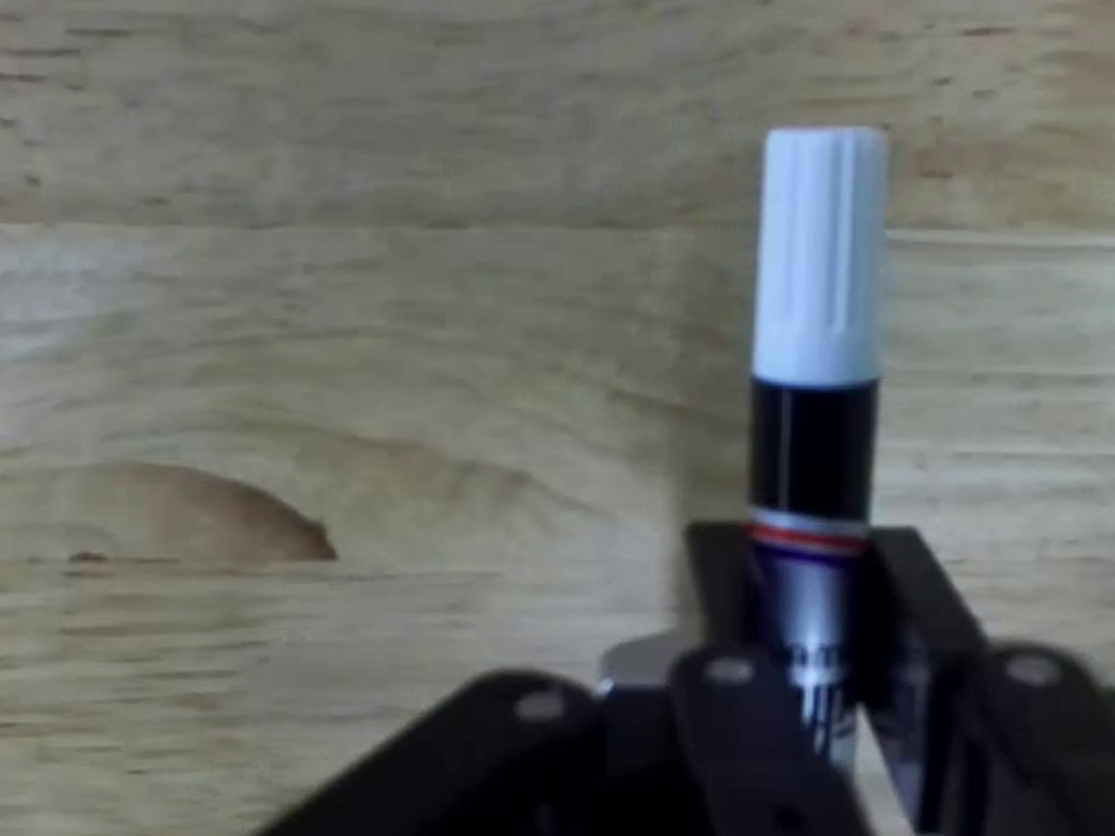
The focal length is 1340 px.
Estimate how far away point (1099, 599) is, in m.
0.208
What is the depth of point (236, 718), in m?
0.212
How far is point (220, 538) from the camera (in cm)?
20.4
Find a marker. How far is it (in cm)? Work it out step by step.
Position in the image: (827, 161)
Opposite edges: (752, 443), (873, 447)
Apparent span = √((873 - 752)² + (447 - 443)²) = 121 px
True span ≈ 1.4 cm
Distance from the camera = focal length · true span / apparent span = 1340 · 1.4 / 121 = 15.5 cm
